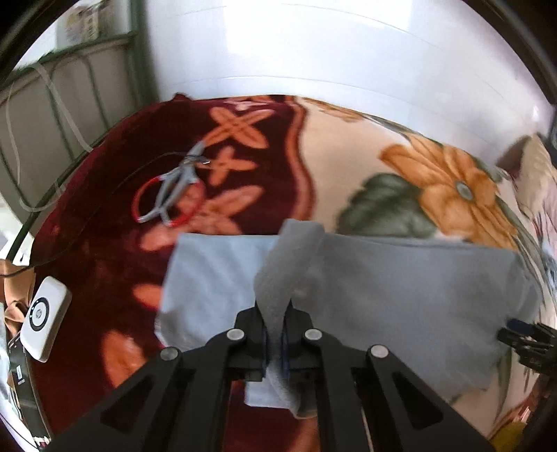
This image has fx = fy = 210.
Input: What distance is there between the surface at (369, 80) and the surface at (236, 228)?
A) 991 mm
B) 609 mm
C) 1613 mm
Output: B
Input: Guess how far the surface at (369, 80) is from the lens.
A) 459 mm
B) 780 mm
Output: A
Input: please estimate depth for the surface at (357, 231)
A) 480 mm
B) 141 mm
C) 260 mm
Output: C
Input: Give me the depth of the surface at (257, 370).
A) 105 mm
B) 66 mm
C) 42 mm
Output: B
